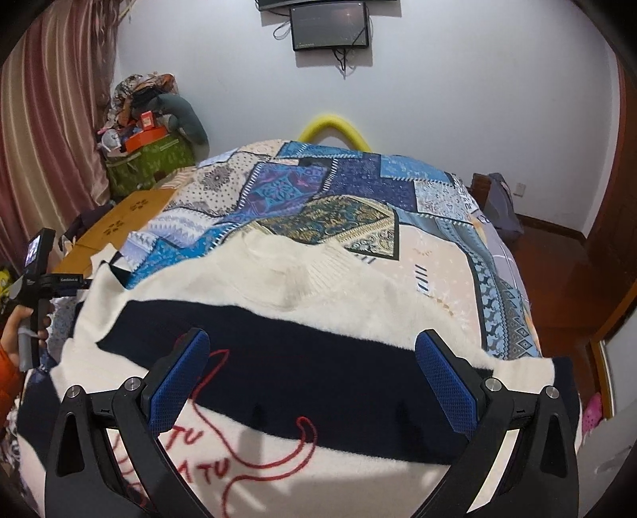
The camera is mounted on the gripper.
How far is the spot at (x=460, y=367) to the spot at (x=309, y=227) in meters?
Roughly 0.270 metres
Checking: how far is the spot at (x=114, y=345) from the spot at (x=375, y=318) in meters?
Roughly 0.280 metres
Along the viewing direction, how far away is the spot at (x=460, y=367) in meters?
Roughly 0.077 metres
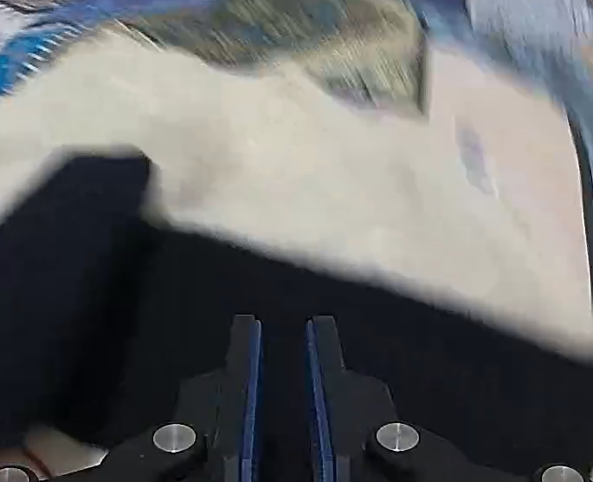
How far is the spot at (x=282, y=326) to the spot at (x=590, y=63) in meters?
Roughly 0.423 metres
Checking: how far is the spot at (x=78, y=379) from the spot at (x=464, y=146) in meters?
Roughly 0.214 metres
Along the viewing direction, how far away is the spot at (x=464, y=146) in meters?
Roughly 0.269 metres
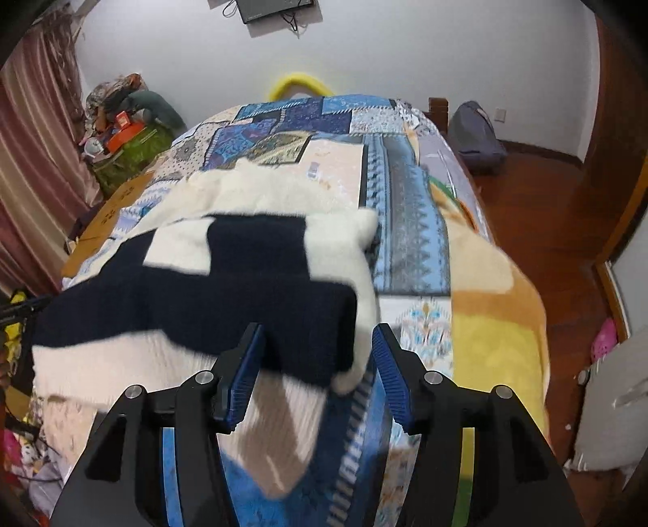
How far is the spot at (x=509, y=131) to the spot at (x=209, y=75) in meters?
Roughly 1.979 metres
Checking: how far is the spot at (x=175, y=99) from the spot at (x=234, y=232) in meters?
Roughly 1.789 metres
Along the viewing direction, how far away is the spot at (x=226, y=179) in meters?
Roughly 0.299 metres
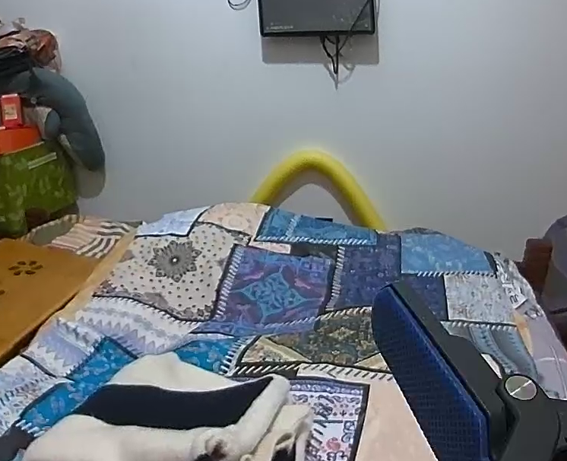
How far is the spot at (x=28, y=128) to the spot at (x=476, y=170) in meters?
Roughly 1.691 metres
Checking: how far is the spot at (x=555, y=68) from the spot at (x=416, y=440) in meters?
Roughly 1.527 metres
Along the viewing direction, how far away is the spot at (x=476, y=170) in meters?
Roughly 1.629 metres
